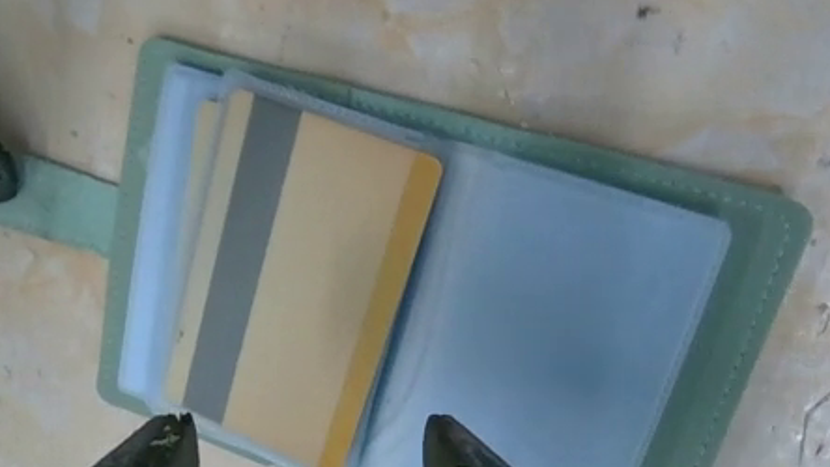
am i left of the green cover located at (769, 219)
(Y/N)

Y

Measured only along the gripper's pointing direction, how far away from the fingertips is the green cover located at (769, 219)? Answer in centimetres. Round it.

4 centimetres or so.

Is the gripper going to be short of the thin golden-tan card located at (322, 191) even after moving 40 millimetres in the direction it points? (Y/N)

Y

